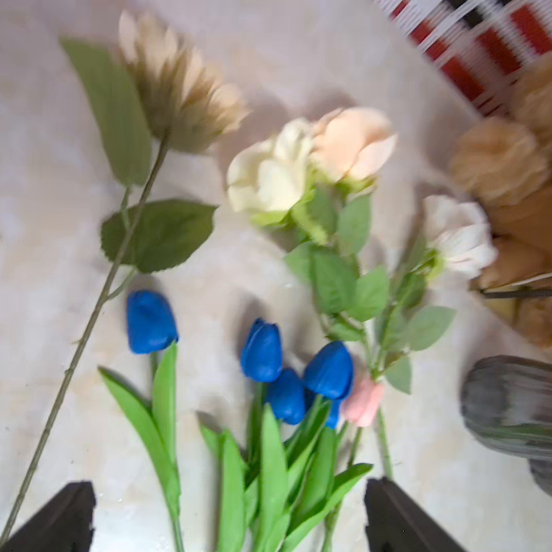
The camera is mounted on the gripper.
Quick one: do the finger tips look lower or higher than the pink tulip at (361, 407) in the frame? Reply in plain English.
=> In the frame, the finger tips appear lower than the pink tulip at (361, 407).
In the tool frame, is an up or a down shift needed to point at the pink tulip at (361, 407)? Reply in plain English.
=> In the gripper's frame, the vertical direction toward the pink tulip at (361, 407) is down.
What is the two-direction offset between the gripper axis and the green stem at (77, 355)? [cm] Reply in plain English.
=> Go 10.0 centimetres to the left and 4.5 centimetres down.
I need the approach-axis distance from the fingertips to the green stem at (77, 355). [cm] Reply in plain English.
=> I'd say 12.9 centimetres.
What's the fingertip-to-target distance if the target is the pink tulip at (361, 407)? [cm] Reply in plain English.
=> My estimate: 23.5 centimetres.
